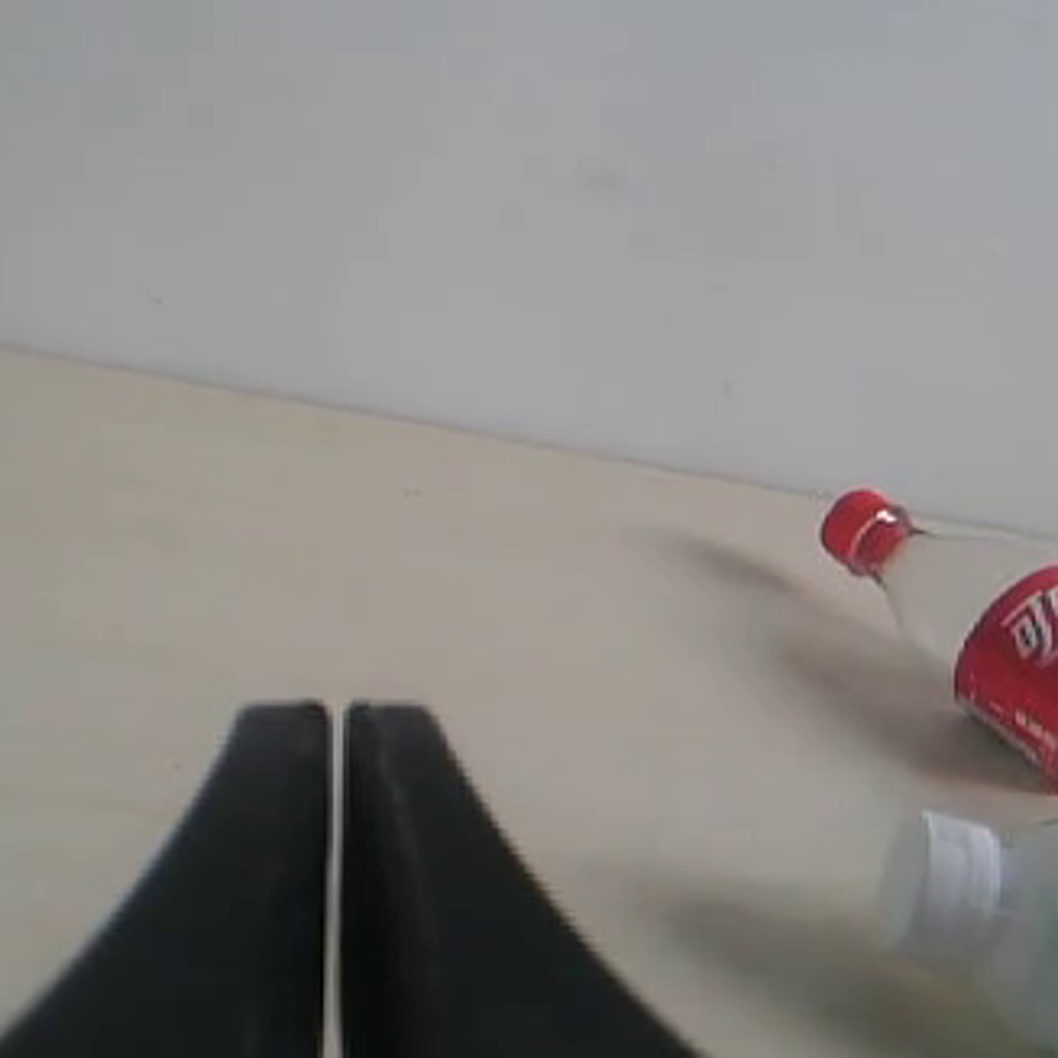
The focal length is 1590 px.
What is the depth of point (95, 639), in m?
0.512
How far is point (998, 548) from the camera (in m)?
0.720
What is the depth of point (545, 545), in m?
0.631
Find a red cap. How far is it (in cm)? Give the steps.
Position in the image: (865, 529)
Endpoints: (839, 559), (889, 499)
Span in the image = √((889 − 839)² + (559 − 499)²) = 78 px
Actual span ≈ 3.0 cm
Distance = focal length × actual span ÷ span in the image = 1590 × 3.0 ÷ 78 = 61.2 cm
